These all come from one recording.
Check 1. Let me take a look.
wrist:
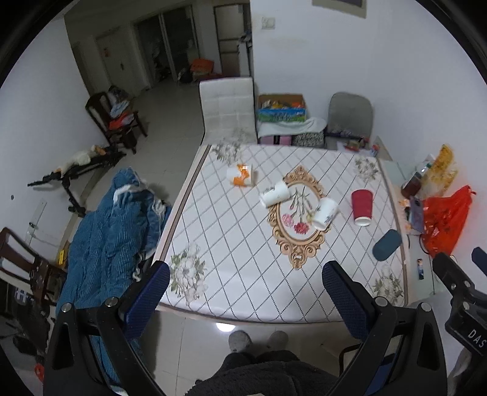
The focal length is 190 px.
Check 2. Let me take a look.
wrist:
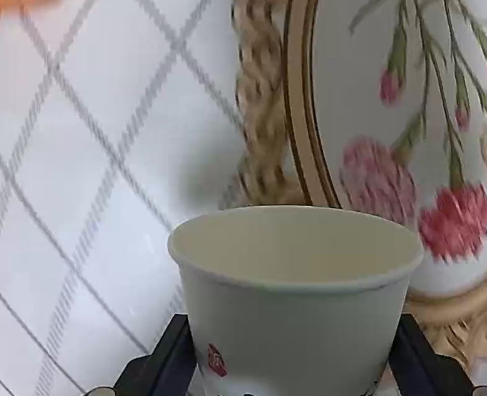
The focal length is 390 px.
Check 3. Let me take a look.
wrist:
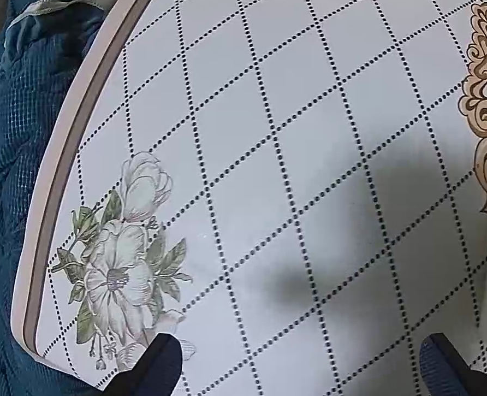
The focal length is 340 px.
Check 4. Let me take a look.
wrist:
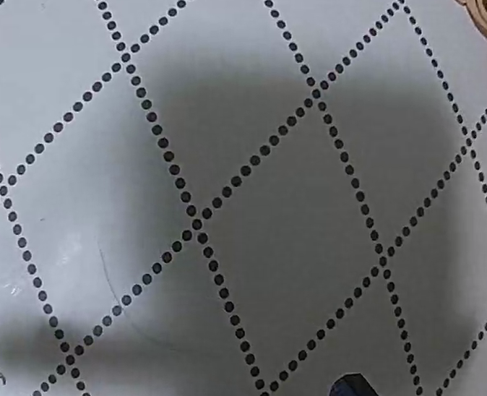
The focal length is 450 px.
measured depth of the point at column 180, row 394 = 14.4 centimetres
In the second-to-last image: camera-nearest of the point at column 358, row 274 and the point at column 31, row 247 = The point at column 358, row 274
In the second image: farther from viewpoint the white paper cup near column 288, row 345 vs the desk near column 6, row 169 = The desk
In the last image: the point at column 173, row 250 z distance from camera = 14.8 centimetres
